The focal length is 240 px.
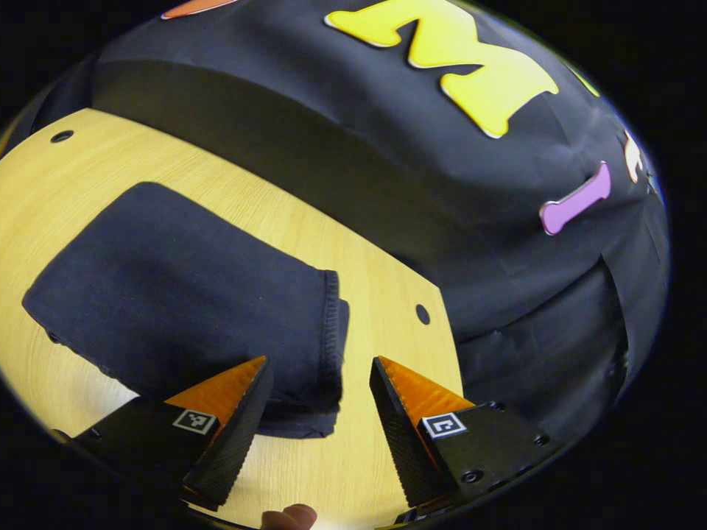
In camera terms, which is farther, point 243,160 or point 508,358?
point 508,358

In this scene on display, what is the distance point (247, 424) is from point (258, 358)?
0.199 ft

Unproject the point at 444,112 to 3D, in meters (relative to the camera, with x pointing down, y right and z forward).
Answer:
(-0.208, 0.116, 0.214)

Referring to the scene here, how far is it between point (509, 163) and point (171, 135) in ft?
1.60

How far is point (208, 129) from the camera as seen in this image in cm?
22.0

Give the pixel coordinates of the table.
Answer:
[331,243]

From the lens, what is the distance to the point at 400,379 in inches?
4.43

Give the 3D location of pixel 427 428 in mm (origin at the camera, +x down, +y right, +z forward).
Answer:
(67, 29, 63)

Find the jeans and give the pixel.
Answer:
[177, 294]

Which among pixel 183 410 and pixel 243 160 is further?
pixel 243 160

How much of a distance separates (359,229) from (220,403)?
1.122 feet

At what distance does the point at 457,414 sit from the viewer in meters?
0.07

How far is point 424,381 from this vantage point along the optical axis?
108mm

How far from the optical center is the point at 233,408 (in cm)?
7.3

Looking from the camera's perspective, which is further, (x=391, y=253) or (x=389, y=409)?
(x=391, y=253)

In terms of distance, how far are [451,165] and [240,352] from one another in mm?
342

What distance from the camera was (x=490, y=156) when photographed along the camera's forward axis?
0.836 ft

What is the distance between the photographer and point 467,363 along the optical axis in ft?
2.15

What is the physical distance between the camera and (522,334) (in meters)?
0.56
